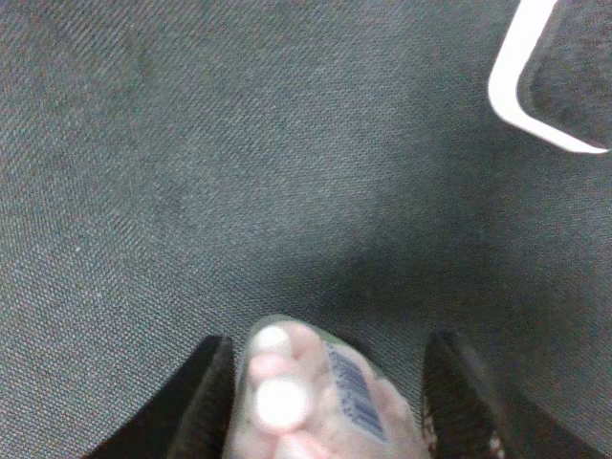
Operator: what depth is the point at (511, 427) at
Options: 8.5 centimeters | 4.8 centimeters
Robot: 8.5 centimeters
Operator: How far does the camera sit from the point at (462, 374)?
Options: 4.6 centimeters | 10.0 centimeters
Robot: 10.0 centimeters
Operator: So how far away from us is the point at (204, 390) in this picture?
Options: 18.6 centimeters | 9.7 centimeters | 5.1 centimeters | 35.6 centimeters
Robot: 9.7 centimeters
Operator: Checking: how far is the point at (491, 382) from my camera right now?
Options: 5.4 centimeters | 9.8 centimeters
Robot: 9.8 centimeters
Operator: Which of the point at (464, 368) or the point at (20, 17) is the shorter distance from the camera?
Options: the point at (20, 17) | the point at (464, 368)
Robot: the point at (464, 368)
Operator: What's the depth to the point at (454, 439)?
Options: 10.2 centimeters | 2.4 centimeters | 4.9 centimeters
Robot: 10.2 centimeters
Operator: Please give distance of the point at (20, 17) from the point at (462, 374).
Options: 38.0 centimeters | 9.0 centimeters | 18.5 centimeters
Robot: 18.5 centimeters
